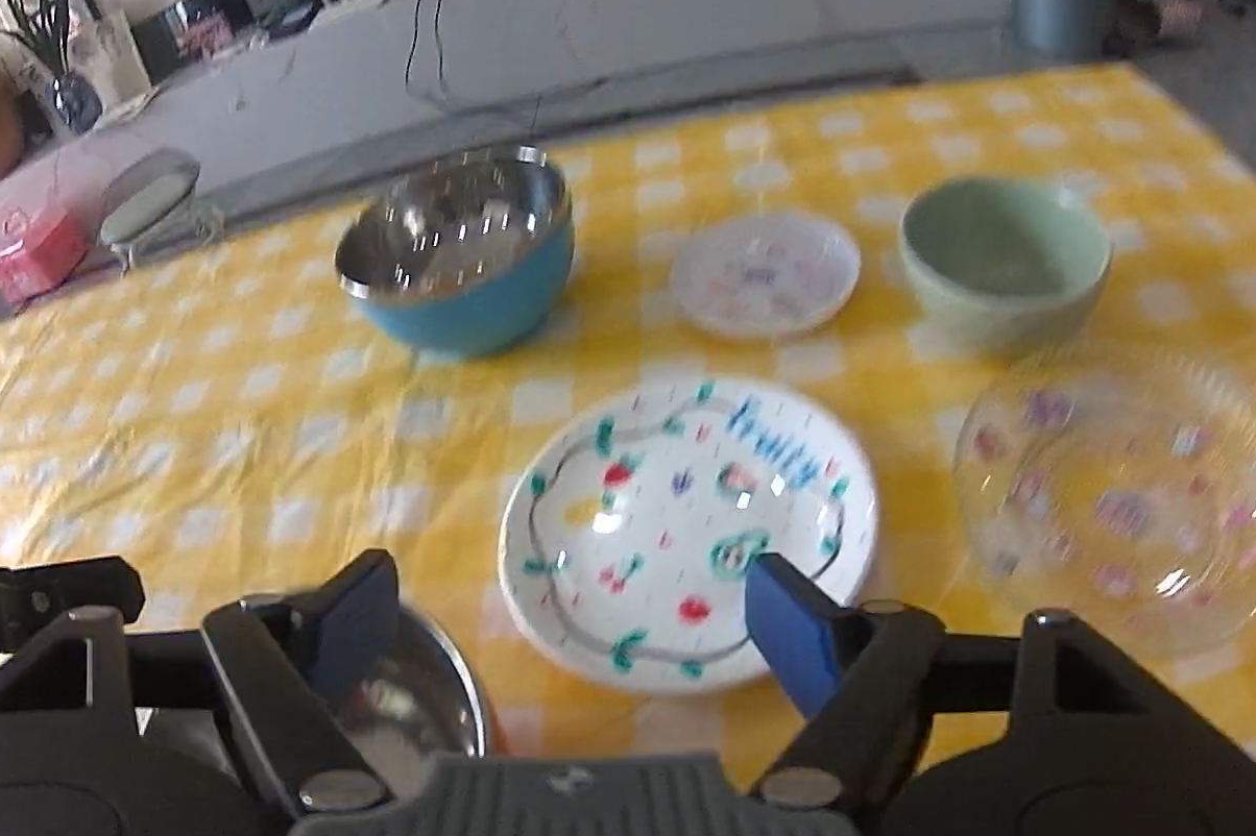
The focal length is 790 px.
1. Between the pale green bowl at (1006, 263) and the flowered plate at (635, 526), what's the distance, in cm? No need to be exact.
22 centimeters
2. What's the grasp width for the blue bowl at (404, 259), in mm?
111 millimeters
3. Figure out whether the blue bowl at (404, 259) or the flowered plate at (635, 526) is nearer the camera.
the flowered plate
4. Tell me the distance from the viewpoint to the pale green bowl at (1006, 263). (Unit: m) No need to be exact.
0.33 meters
